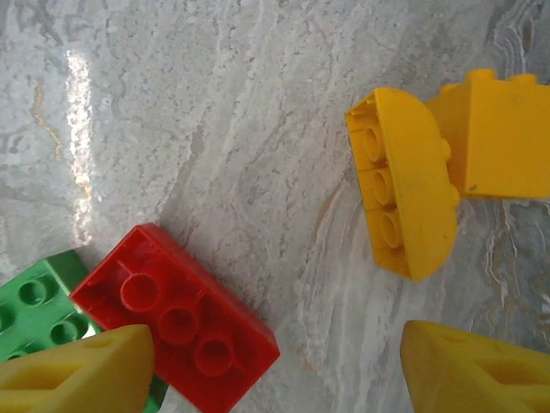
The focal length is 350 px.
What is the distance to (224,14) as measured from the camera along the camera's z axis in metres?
0.14

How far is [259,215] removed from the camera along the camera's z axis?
5.49 inches

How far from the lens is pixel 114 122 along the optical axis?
133 mm

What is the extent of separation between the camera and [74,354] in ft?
0.24

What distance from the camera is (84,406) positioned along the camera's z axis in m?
0.06

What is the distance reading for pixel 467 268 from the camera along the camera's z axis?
15.0cm

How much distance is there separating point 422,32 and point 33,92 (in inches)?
6.09

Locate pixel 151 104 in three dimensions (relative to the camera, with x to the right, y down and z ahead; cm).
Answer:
(-4.7, -3.9, 13.4)

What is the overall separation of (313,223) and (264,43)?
2.89 inches

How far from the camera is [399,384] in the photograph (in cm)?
14.7

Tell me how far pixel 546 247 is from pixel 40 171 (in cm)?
21.0

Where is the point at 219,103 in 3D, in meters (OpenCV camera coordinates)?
(-0.022, -0.040, 0.137)

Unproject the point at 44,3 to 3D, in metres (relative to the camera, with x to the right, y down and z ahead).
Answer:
(-0.085, -0.075, 0.129)

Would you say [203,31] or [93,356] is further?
[203,31]

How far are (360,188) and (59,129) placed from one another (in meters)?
0.12

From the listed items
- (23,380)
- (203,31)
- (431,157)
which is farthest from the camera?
(203,31)

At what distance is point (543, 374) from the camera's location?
0.214 ft

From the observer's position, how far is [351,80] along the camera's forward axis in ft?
0.47

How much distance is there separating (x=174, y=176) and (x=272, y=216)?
0.135 ft

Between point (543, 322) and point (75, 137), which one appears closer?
point (75, 137)

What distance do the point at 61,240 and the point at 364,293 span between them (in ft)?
0.39

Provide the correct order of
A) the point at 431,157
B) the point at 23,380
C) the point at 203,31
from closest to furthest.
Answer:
the point at 23,380 < the point at 431,157 < the point at 203,31

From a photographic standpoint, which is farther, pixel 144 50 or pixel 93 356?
pixel 144 50
